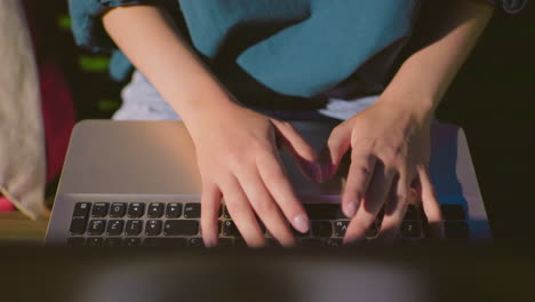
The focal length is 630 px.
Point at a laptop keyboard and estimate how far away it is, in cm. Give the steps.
Pixel: (188, 223)
Edge pixels: (71, 223), (469, 230)
Apparent size = √((469 − 71)² + (230 − 223)²) = 398 px
Real size ≈ 27.9 cm
Distance from the camera = focal length × real size / apparent size = 630 × 27.9 / 398 = 44.2 cm
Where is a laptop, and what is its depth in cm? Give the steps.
Pixel: (169, 185)
Edge pixels: (60, 185), (481, 199)
Apparent size = √((481 − 60)² + (199 − 185)²) = 421 px
Real size ≈ 30.6 cm
Distance from the camera = focal length × real size / apparent size = 630 × 30.6 / 421 = 45.8 cm
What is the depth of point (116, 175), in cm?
46.1
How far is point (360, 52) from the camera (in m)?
0.491
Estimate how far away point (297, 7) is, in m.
0.483
